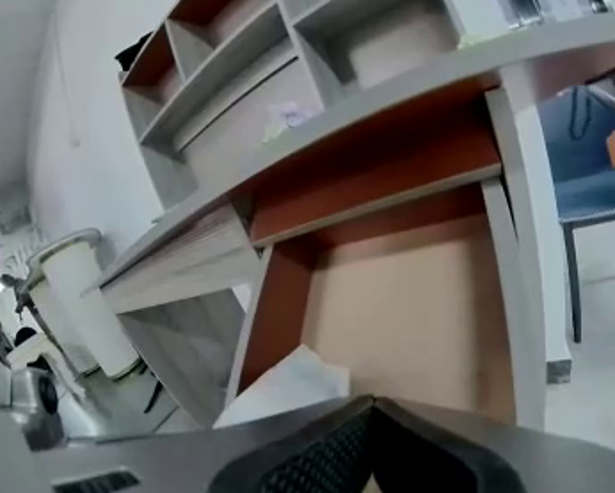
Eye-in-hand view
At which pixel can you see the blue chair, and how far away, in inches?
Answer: (614, 198), 16.7 inches
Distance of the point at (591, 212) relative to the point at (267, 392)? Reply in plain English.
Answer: The point at (267, 392) and the point at (591, 212) are 32.2 inches apart.
